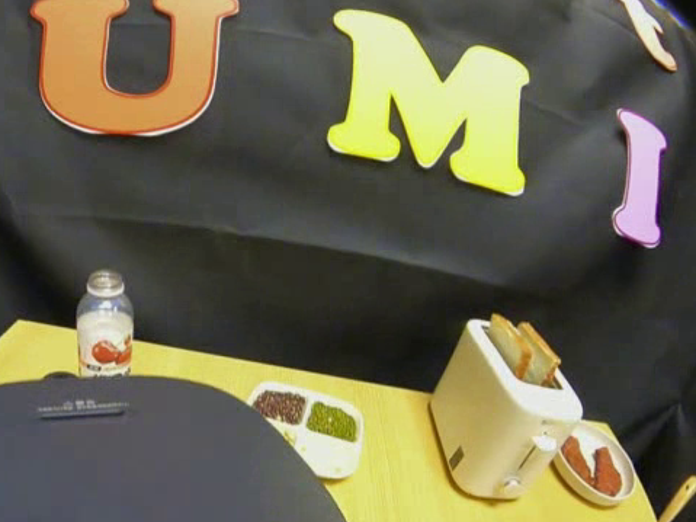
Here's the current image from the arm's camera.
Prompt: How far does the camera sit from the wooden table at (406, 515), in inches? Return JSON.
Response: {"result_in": 16.6}

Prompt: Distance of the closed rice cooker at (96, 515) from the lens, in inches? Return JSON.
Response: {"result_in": 4.9}

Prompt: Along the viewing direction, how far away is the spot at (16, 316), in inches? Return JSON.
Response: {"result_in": 24.3}

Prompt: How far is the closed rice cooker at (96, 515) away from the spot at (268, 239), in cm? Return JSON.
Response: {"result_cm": 57.0}

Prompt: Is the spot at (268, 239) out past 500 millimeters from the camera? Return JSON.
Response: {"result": true}

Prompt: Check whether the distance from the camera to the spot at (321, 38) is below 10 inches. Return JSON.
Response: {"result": false}

